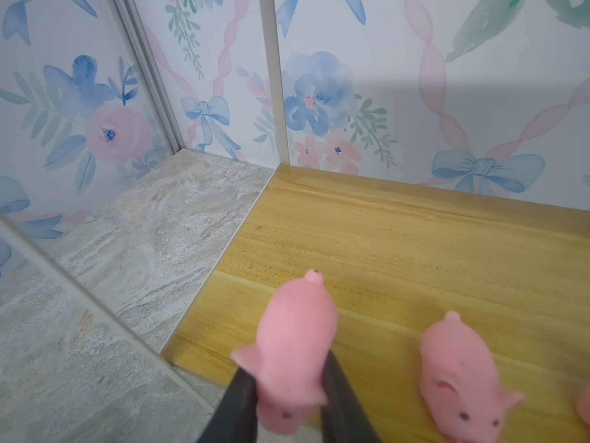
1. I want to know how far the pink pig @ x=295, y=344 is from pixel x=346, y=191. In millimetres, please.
Just about 174 mm.
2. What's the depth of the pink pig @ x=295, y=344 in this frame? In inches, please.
3 in from the camera.
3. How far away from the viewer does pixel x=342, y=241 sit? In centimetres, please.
It's about 19 cm away.
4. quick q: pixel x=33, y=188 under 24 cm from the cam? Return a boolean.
False
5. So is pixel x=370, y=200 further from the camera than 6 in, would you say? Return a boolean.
True
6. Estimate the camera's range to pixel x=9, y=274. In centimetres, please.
39 cm or so.
